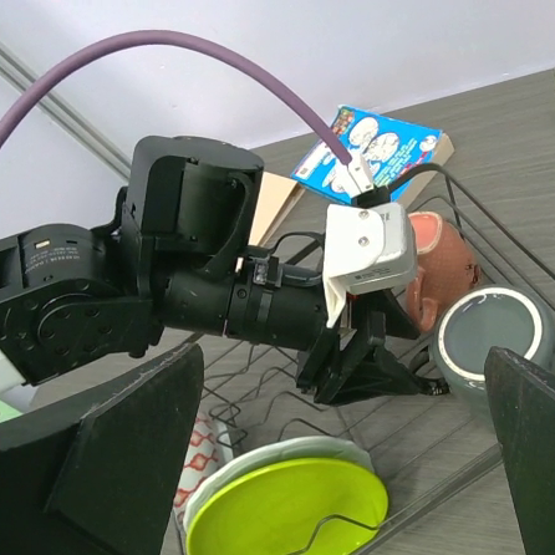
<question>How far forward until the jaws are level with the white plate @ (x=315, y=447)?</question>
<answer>5.6 centimeters</answer>
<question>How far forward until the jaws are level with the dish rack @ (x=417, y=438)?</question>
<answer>10.0 centimeters</answer>
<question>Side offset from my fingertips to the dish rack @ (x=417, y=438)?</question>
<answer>6.1 centimeters to the right</answer>
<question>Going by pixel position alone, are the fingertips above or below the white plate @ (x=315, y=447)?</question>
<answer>above</answer>
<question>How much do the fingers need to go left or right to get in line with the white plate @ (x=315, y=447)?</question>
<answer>2.3 centimeters to the left</answer>
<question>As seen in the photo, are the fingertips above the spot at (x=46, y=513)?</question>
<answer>yes</answer>
